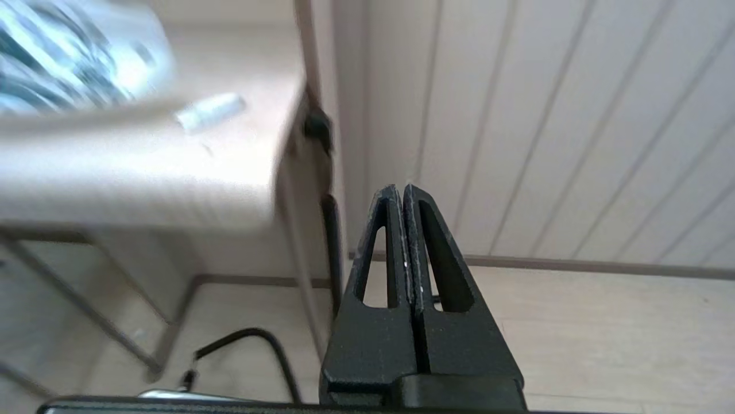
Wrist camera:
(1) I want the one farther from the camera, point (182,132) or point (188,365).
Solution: It would be point (188,365).
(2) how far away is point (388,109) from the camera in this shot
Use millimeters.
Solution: Somewhere near 798 millimeters.
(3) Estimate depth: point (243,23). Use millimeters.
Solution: It's 579 millimeters away.
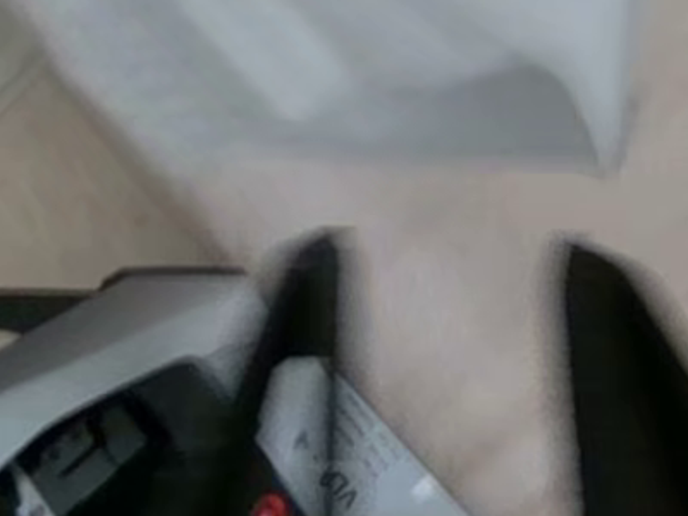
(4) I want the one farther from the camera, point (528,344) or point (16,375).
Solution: It would be point (16,375).
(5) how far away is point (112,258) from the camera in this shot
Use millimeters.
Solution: Somewhere near 1147 millimeters.
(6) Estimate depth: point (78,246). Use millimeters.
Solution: It's 1160 millimeters away.
